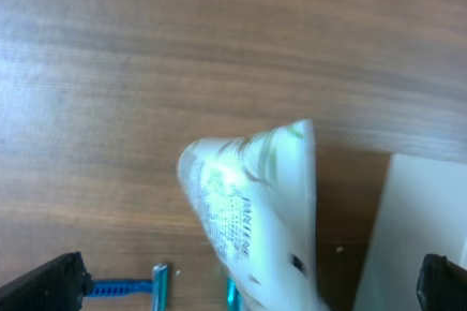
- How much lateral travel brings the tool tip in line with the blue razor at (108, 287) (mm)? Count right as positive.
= -116
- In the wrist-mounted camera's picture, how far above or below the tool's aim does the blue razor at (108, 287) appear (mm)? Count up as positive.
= -151
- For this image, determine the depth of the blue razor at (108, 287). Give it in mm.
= 277
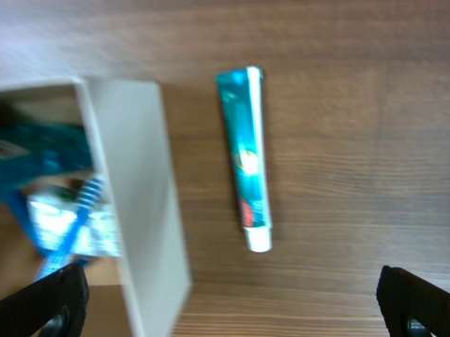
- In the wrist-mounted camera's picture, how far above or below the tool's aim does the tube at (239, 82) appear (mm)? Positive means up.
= 33
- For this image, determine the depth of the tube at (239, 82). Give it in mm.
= 233
